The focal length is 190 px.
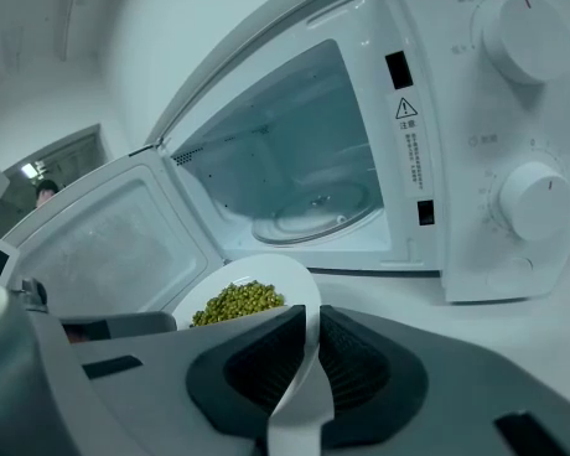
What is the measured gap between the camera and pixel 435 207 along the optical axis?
11.1cm

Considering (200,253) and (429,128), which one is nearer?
(429,128)

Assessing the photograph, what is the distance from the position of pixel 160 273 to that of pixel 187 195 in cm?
13.2

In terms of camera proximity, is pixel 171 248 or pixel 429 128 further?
pixel 171 248

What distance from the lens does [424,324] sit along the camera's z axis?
0.418 feet

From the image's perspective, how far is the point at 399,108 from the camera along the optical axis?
0.091 metres

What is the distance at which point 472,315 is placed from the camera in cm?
10.5

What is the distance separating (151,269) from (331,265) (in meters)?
0.268

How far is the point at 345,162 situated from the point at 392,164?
304mm

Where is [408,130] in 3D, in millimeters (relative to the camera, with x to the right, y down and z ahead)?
(79, -63, 96)

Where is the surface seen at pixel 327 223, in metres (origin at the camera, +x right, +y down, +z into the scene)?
(0.058, -0.005, 0.252)

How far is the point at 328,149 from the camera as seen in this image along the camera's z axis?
39.4 centimetres

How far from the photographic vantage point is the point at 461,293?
10.6cm

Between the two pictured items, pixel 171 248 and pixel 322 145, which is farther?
pixel 322 145

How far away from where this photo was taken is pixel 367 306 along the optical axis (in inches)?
6.78

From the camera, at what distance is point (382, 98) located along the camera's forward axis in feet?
0.305

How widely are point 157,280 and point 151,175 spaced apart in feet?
0.528

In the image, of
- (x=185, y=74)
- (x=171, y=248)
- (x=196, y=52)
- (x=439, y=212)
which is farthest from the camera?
(x=171, y=248)

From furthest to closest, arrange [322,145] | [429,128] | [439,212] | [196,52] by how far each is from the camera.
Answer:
[322,145]
[196,52]
[439,212]
[429,128]

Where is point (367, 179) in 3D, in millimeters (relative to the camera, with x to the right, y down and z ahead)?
(158, -94, 330)

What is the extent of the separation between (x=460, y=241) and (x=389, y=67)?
0.394 ft

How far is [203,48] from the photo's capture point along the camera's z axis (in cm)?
12.7

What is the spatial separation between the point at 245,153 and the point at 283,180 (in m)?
0.122
